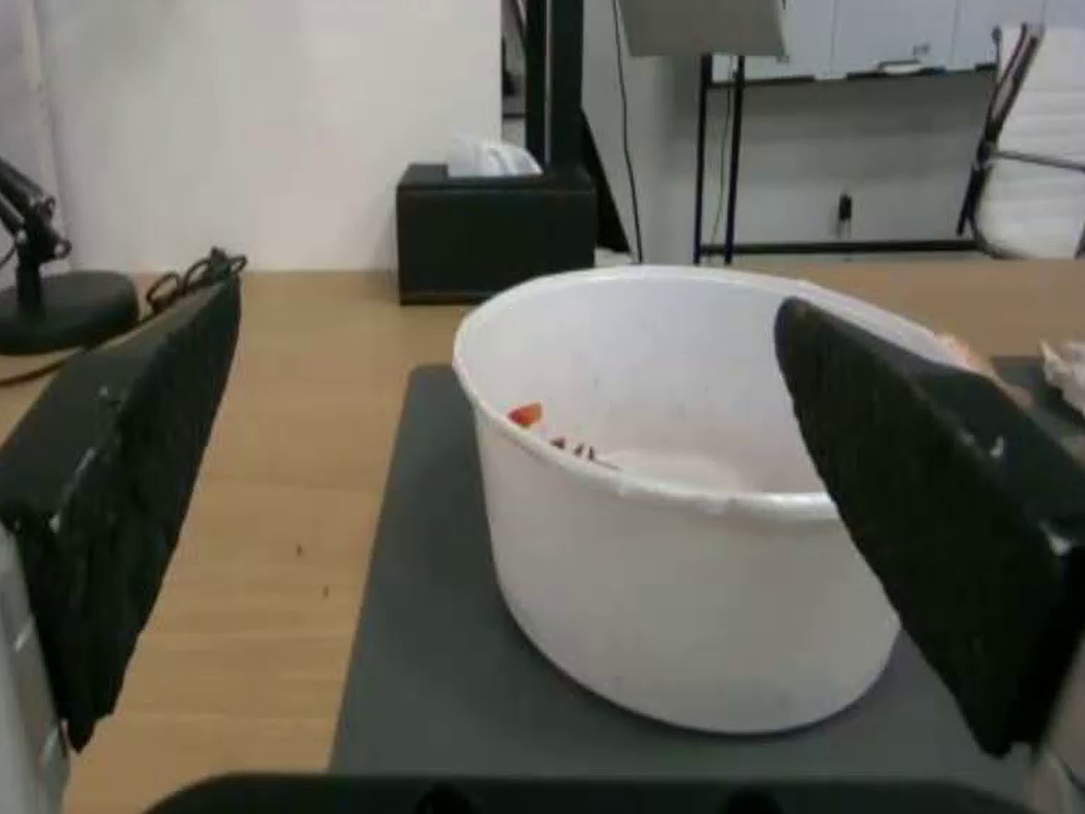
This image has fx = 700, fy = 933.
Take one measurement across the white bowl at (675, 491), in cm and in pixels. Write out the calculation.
Real size ≈ 22.0 cm
Edges: (636, 711), (715, 272)
Size in pixels = √((715 − 636)² + (711 − 272)²) = 446 px
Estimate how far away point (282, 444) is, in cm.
48.7
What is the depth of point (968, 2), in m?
2.673
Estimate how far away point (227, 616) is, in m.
0.344
